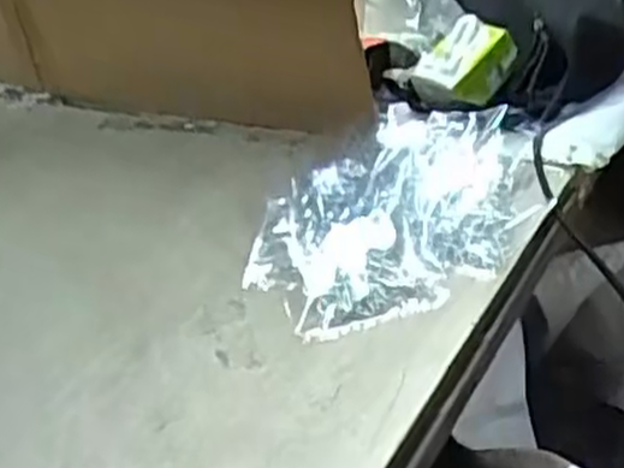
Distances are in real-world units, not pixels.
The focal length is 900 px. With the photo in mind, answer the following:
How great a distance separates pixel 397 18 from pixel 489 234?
321mm

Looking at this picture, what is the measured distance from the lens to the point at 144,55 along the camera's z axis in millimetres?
819

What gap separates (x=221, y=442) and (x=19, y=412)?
0.420ft

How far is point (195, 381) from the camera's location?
1.716ft

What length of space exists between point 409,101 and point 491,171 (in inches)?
6.15

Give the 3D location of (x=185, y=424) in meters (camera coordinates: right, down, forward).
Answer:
(-0.068, 0.104, 0.491)

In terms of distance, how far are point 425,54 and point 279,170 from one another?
17.8 cm

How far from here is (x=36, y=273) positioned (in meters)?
0.637

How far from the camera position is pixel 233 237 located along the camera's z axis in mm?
639

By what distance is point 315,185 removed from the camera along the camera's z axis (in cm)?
65.8

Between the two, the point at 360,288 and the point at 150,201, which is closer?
the point at 360,288

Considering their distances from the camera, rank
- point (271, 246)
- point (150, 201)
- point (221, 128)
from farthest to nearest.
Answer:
point (221, 128)
point (150, 201)
point (271, 246)

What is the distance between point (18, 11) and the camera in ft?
2.880

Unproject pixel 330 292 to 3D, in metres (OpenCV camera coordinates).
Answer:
(0.012, 0.037, 0.556)

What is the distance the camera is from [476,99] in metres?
0.747

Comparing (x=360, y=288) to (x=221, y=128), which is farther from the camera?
(x=221, y=128)

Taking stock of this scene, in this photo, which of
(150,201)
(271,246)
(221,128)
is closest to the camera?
(271,246)

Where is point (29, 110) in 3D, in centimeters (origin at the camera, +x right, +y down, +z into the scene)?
(-26.3, -11.3, 89.9)

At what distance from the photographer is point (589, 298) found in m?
0.766

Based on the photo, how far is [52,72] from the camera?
2.973ft

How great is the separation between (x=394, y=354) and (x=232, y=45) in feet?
1.109

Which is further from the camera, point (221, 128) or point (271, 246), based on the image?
point (221, 128)

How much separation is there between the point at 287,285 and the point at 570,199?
0.758 ft
